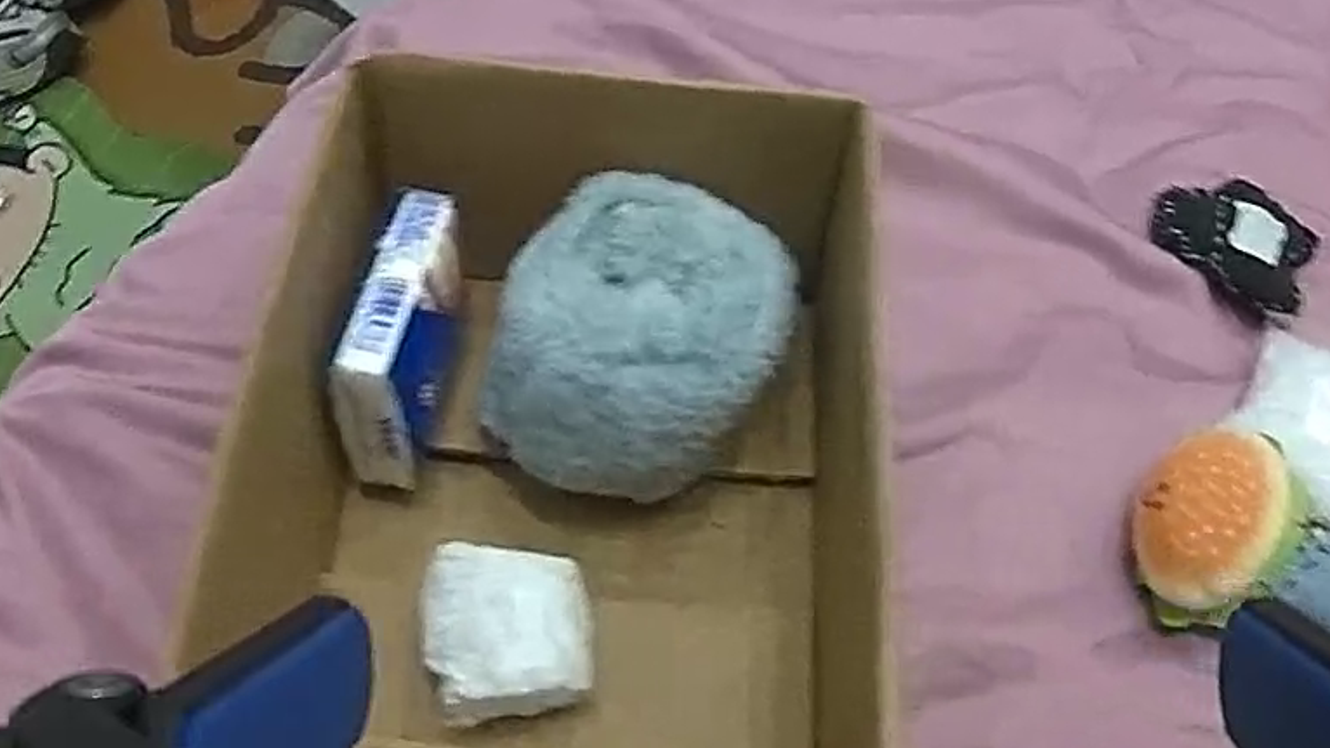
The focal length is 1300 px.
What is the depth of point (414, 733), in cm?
32.9
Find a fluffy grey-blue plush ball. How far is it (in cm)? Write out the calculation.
Pixel: (645, 314)
Opposite edges: (547, 483), (711, 197)
Size in pixels = √((711 − 547)² + (483 − 197)²) = 330 px
Actual size ≈ 9.4 cm
Depth = focal length × actual size ÷ size in pixels = 1300 × 9.4 ÷ 330 = 37.0 cm
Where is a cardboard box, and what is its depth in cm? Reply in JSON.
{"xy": [731, 738], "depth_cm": 34.0}
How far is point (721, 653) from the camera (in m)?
0.355
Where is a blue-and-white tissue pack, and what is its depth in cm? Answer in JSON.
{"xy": [395, 354], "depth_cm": 33.6}
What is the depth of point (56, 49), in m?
1.022
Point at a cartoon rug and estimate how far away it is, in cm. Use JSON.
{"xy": [191, 56], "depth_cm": 110.0}
